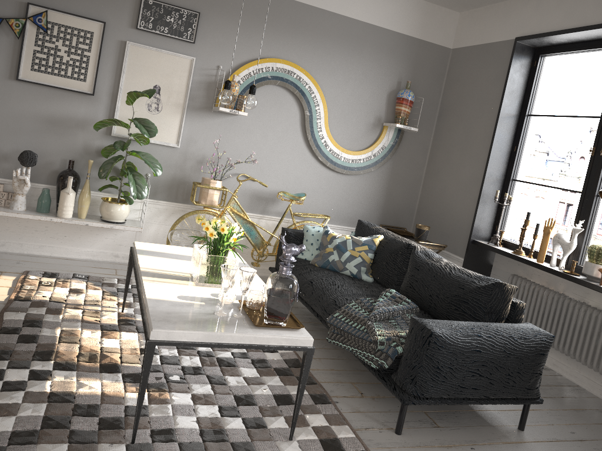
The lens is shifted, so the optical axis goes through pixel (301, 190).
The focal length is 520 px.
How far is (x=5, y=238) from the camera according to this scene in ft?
14.0

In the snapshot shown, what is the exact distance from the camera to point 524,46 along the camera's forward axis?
4.58m

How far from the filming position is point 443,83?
5496mm

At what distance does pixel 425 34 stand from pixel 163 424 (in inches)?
175

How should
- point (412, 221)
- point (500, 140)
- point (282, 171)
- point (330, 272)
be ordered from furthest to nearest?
point (412, 221), point (282, 171), point (500, 140), point (330, 272)

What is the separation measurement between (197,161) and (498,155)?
271 cm

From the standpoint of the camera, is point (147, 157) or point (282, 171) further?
point (282, 171)

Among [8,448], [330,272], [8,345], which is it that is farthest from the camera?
[330,272]

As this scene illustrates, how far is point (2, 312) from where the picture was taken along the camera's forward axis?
308cm

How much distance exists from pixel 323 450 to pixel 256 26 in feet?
11.8

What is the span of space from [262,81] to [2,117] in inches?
85.0

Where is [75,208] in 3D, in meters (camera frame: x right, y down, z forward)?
(-1.92, 0.15, 4.42)

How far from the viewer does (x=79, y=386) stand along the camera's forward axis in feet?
8.02

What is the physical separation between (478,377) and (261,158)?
2.90 m

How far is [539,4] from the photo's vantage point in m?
4.41

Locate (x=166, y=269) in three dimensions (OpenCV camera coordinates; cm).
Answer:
(-75, 45, 290)

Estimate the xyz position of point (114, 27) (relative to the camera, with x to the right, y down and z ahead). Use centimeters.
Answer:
(-155, -134, 431)

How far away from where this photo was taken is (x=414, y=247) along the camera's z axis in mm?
3750

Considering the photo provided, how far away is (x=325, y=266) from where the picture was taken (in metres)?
4.10

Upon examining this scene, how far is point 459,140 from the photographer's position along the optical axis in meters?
5.12

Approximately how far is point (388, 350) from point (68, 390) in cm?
157

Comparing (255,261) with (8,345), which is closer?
(8,345)
